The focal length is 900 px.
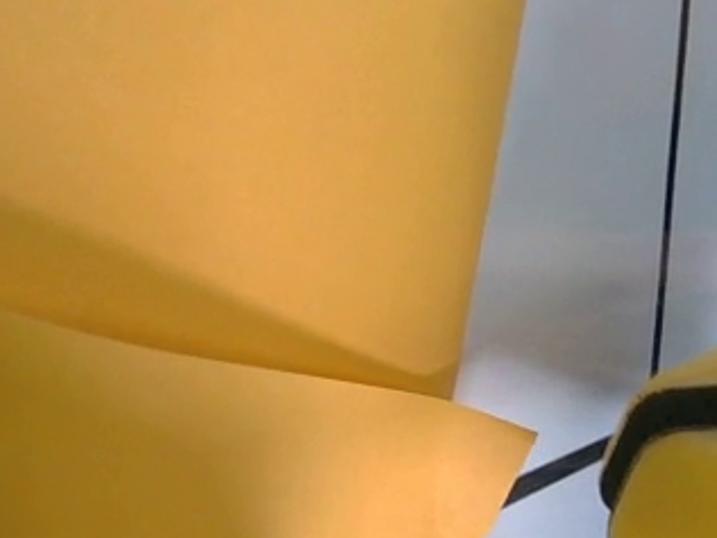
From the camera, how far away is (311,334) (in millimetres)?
97

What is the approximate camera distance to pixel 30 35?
0.07 metres

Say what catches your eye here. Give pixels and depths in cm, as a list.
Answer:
- paper (105, 150): 7.4 cm

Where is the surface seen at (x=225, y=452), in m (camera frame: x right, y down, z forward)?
(-0.013, 0.018, 0.085)

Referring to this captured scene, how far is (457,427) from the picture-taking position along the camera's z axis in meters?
0.12

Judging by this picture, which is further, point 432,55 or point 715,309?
point 715,309

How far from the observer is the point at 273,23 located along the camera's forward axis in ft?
0.29

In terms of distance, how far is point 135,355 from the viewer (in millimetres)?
77

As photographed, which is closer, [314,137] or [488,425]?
[314,137]

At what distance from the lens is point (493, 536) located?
5.22 inches

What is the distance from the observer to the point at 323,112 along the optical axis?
0.10 m

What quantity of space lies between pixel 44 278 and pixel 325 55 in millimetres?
40

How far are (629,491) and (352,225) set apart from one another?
4.1 cm

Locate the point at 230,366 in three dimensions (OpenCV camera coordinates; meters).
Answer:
(-0.012, 0.009, 0.086)

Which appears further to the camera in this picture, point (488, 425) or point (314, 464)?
point (488, 425)

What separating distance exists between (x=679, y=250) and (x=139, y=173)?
12.8 centimetres

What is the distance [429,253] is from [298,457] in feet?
0.11

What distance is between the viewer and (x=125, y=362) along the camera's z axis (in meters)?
0.08
